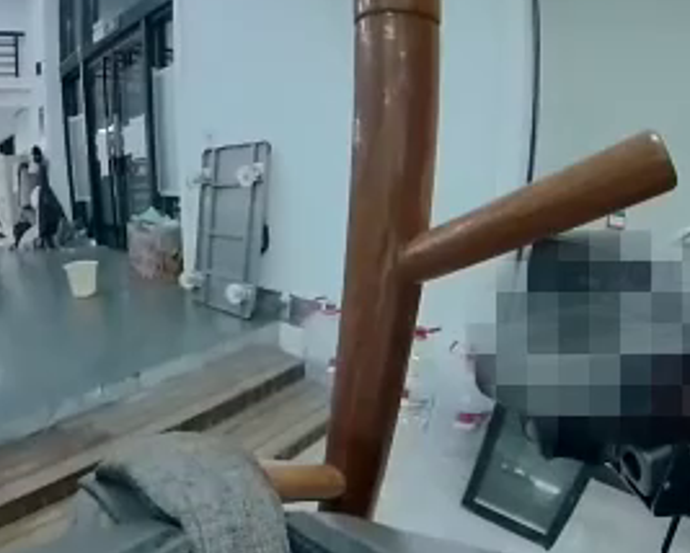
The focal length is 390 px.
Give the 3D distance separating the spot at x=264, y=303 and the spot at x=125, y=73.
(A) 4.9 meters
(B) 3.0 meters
(B)
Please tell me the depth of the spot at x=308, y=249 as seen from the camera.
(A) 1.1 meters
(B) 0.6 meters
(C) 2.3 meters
(C)
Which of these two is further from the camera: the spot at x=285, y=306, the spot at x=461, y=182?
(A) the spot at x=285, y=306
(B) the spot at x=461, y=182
(A)
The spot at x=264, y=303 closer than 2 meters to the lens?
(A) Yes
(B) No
(B)
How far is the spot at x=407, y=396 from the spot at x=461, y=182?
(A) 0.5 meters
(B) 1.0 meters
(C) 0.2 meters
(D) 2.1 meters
(B)
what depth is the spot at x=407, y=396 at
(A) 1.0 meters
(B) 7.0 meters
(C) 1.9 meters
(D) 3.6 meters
(C)
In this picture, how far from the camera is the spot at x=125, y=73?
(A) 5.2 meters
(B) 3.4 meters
(B)
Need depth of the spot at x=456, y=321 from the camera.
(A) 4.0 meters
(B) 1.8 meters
(B)
